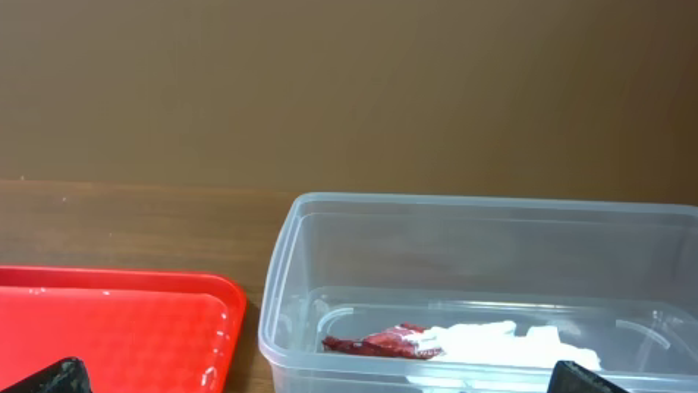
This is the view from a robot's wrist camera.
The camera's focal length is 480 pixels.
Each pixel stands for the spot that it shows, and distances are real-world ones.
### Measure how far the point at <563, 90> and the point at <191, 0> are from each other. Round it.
They're about 44 centimetres apart.

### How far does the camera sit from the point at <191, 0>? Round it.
Somewhere near 54 centimetres.

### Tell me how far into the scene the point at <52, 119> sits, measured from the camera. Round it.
I'd estimate 61 centimetres.

